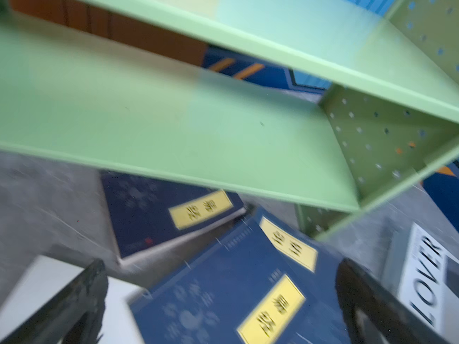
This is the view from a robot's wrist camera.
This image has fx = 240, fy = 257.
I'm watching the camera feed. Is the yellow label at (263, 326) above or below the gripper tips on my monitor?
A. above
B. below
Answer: B
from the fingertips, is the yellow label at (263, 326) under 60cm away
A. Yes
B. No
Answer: A
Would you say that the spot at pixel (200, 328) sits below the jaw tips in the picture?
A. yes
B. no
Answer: A
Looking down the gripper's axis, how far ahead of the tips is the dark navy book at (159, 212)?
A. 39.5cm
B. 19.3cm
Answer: B
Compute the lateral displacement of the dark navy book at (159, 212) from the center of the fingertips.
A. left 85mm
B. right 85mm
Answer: A
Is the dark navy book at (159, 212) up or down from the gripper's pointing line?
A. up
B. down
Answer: B
